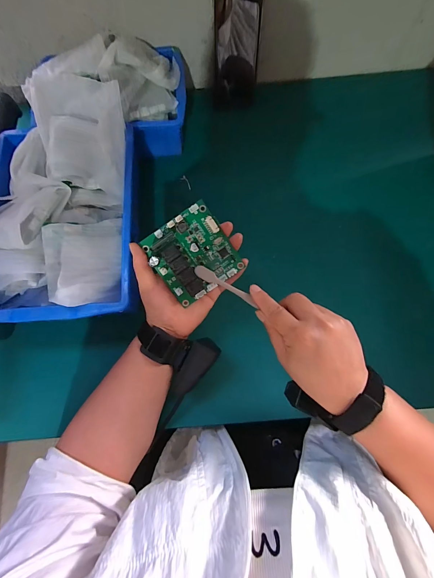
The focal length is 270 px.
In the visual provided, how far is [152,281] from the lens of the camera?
11.90 inches

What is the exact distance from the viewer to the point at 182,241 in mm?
304

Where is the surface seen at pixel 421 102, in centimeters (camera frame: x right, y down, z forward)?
(36.2, -33.7, 48.0)

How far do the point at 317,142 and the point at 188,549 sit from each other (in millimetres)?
552

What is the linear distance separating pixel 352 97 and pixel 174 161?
35.2 centimetres

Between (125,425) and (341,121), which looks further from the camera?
(341,121)

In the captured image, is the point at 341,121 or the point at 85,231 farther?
the point at 341,121

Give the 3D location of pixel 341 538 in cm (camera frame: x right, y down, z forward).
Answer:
(8.9, 18.1, 21.0)

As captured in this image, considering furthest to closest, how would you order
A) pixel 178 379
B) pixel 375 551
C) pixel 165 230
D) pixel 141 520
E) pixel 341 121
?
pixel 341 121
pixel 178 379
pixel 165 230
pixel 141 520
pixel 375 551

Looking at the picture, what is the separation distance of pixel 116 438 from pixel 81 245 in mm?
225

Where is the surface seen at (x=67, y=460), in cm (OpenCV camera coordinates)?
(-15.5, 17.4, 27.7)

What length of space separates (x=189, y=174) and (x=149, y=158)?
76 mm

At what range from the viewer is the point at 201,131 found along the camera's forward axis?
48.5 centimetres

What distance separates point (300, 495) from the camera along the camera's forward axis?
24.2cm

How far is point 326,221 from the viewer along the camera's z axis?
0.441 m

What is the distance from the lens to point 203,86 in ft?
1.653

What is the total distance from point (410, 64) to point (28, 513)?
0.871 metres

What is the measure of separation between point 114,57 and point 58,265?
12.78 inches

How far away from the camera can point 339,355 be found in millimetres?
257

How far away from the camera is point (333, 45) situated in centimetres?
46.9

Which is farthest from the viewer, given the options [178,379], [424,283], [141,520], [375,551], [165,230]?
[424,283]

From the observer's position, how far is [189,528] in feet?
0.715
